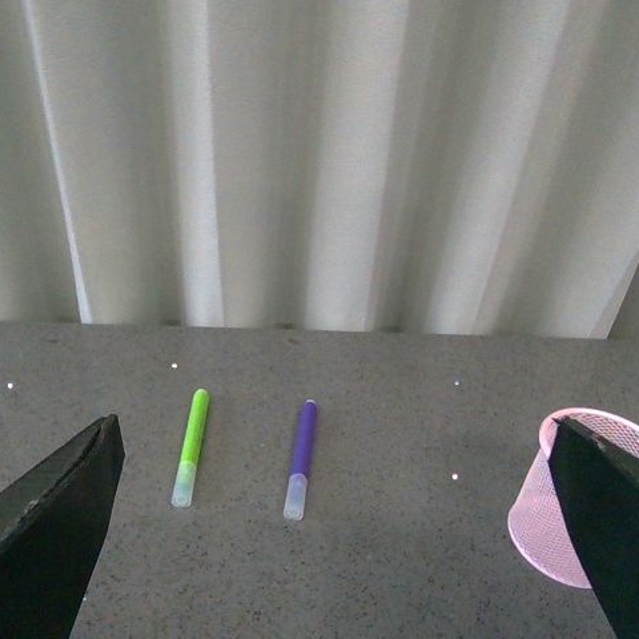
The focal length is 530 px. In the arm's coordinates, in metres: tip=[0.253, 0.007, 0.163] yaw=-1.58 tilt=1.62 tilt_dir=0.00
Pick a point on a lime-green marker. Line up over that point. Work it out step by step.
Lime-green marker: pixel (184, 485)
Where the gripper would land: below the image
Error right in the image ≈ -0.084 m
Error up in the image ≈ 0.252 m
Image right, in the arm's axes = (cos(yaw), sin(yaw)) = (cos(-1.58), sin(-1.58)) = (-0.009, -1.000)
Image up, in the arm's axes = (-sin(yaw), cos(yaw)) = (1.000, -0.009)
Move = error right × image right + error up × image up = -0.084 × (-0.009, -1.000) + 0.252 × (1.000, -0.009) = (0.253, 0.082) m
Goal = tip + move = (0.253, 0.007) + (0.253, 0.082) = (0.506, 0.089) m
Distance to move = √(0.253² + 0.082²) = 0.266 m
Already lined up (within 0.02 m)? 0.266 ≥ 0.02, so no
